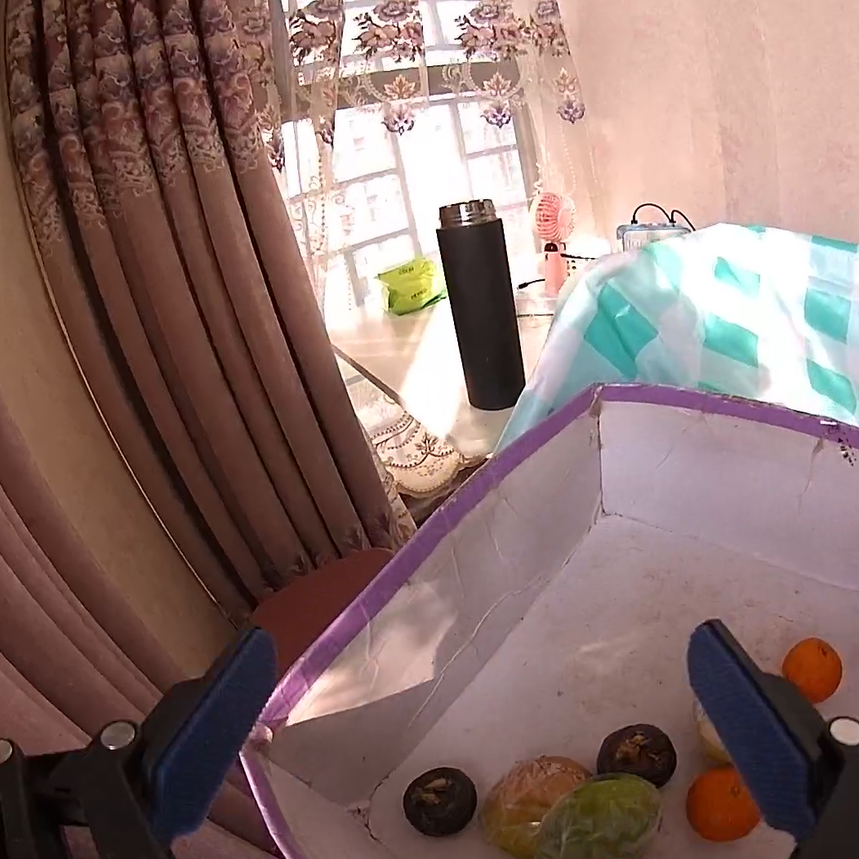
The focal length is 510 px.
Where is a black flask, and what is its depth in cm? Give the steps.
Pixel: (480, 306)
Endpoints: (451, 310), (513, 301)
Span in pixels = sqrt((513 - 451)**2 + (310 - 301)**2) = 63 px
Actual span ~ 6.3 cm
Distance from the camera = focal length * actual span / span in pixels = 510 * 6.3 / 63 = 51.0 cm
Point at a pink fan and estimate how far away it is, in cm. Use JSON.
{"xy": [554, 233], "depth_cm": 77.9}
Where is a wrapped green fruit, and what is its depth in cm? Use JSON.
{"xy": [597, 826], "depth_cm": 17.3}
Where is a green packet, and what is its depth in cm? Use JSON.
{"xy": [411, 286], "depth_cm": 90.2}
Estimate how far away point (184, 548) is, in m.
0.707
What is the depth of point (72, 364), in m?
0.503
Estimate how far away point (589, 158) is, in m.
0.983
